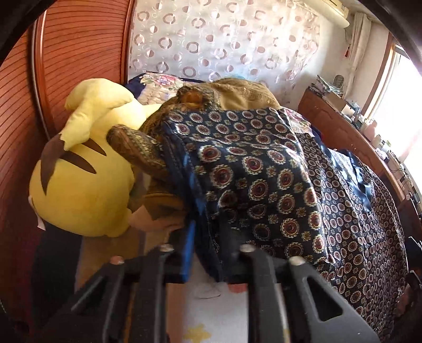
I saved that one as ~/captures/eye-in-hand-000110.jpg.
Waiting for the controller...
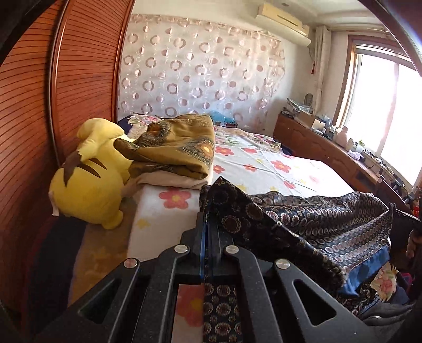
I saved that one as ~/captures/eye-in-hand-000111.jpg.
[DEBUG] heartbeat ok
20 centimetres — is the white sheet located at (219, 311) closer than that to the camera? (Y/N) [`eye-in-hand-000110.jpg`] Y
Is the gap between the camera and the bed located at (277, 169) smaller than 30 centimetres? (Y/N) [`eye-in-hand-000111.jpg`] N
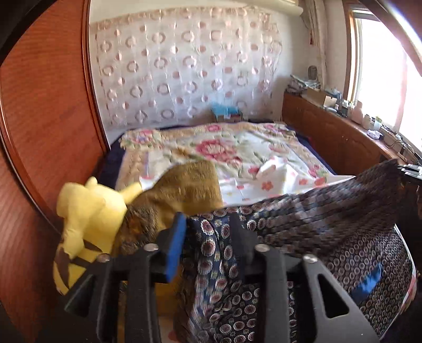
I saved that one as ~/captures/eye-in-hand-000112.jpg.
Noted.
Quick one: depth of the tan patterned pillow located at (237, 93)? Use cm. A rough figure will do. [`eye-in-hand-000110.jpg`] 23
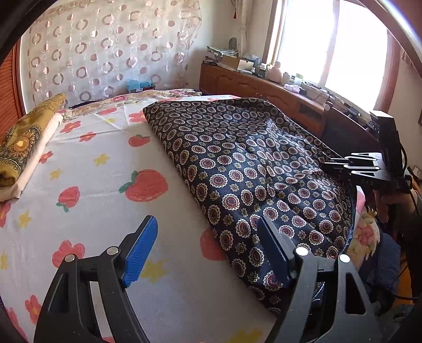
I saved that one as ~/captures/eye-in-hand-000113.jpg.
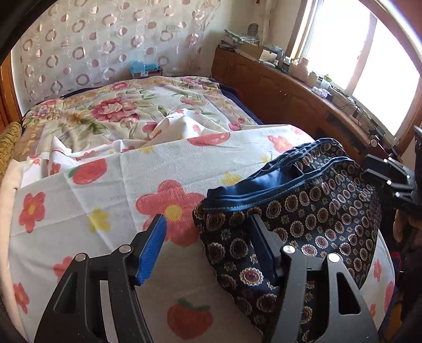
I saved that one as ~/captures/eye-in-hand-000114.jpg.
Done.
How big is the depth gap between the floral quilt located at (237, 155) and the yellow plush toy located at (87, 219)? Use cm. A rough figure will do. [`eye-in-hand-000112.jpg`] 68
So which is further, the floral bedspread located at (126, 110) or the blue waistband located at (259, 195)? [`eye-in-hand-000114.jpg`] floral bedspread
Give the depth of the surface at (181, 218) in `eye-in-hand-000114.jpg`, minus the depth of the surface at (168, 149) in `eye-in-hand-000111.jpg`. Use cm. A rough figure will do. -14
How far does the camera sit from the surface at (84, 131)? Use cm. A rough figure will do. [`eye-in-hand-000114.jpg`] 55
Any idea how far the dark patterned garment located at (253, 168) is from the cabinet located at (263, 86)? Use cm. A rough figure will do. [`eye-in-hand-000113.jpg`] 145
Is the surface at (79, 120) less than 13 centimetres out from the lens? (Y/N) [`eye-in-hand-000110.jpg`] N
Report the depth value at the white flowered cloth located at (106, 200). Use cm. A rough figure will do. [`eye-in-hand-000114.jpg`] 13
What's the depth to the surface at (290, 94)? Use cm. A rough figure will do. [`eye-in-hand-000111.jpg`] 199
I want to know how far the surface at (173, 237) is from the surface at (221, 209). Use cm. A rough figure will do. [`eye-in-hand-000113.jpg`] 5
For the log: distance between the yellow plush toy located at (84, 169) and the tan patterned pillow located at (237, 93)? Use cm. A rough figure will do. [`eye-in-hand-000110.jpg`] 28
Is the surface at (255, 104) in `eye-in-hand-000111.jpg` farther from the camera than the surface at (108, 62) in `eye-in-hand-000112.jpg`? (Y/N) Y
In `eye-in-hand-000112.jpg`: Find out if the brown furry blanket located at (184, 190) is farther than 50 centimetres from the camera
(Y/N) N
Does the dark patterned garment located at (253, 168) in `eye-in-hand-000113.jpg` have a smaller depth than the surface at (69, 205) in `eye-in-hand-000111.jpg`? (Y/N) Y
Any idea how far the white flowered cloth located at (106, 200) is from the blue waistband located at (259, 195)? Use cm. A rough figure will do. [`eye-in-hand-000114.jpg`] 14
